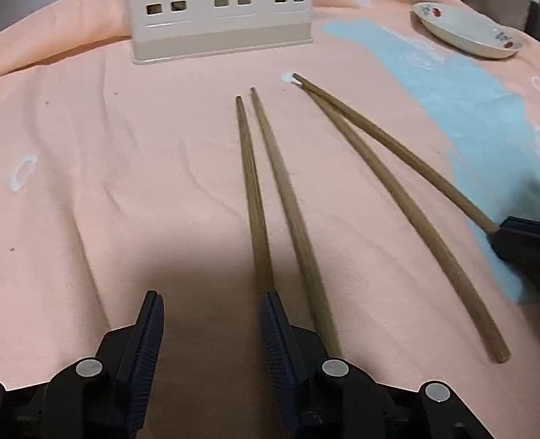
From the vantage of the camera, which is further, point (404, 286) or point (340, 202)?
point (340, 202)

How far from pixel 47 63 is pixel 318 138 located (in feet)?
0.961

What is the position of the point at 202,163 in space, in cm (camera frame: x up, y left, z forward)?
(3.2, 3.8, 19.4)

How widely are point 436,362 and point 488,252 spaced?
0.078 metres

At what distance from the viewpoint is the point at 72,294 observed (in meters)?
0.130

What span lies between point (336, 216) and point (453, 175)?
9.9 centimetres

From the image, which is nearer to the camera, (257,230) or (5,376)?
(5,376)

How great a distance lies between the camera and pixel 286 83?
10.56 inches

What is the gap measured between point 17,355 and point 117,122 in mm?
166

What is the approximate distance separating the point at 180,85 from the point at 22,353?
0.728 ft

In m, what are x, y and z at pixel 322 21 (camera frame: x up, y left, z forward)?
(0.256, -0.078, 0.404)

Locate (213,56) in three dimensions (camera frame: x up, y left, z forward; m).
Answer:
(0.152, 0.049, 0.299)

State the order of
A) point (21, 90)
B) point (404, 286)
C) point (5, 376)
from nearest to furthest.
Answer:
1. point (5, 376)
2. point (404, 286)
3. point (21, 90)

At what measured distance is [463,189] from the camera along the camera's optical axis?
20.0cm

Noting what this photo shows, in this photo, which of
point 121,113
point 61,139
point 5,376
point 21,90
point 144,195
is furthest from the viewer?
point 21,90

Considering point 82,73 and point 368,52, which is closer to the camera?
point 82,73

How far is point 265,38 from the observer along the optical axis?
12.44 inches

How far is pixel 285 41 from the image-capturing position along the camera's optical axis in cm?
32.9

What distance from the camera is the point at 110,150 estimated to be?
0.196m

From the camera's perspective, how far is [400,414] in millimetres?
68

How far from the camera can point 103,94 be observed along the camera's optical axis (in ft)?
0.801

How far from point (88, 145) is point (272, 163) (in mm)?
118

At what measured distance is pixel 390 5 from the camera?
46.1cm
